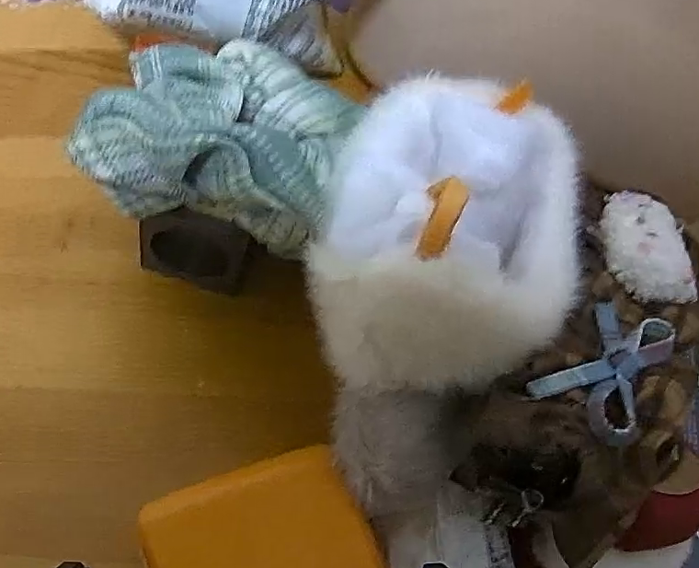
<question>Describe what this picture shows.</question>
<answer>A wooden surface holds a jumble of soft and hard items, including a fluffy open pouch-like object, a knitted cloth, a dark block and a ribbon bow.</answer>
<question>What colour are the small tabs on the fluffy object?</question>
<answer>The tabs are orange.</answer>
<question>depth from camera for the spot at <624, 50>
In inches, please.</question>
<answer>8.1 inches</answer>
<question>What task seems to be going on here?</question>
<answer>Possibly sorting or picking up assorted items</answer>
<question>Looking at this photo, what's the depth of the dark brown block at <196, 257>, in inches?</question>
<answer>7.9 inches</answer>
<question>From where the camera stands, is the blue bow at <606, 381> or the spot at pixel <601, 34> closer?</question>
<answer>The blue bow at <606, 381></answer>
